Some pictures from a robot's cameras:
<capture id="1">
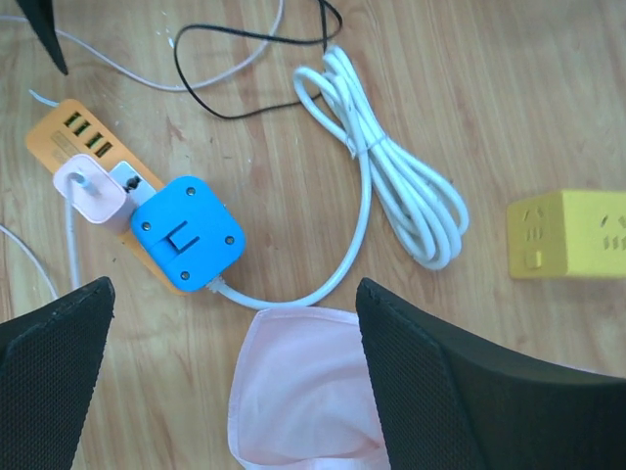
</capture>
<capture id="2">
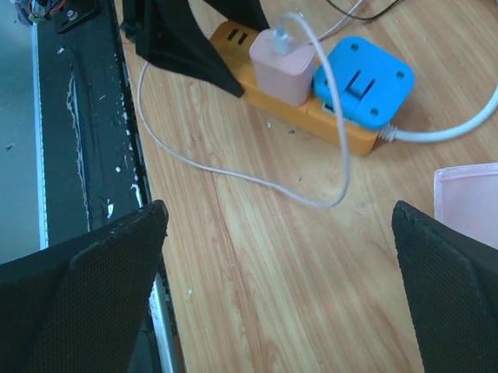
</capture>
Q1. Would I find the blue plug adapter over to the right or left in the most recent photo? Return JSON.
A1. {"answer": "right"}

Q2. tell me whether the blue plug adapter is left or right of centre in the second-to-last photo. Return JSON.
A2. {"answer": "left"}

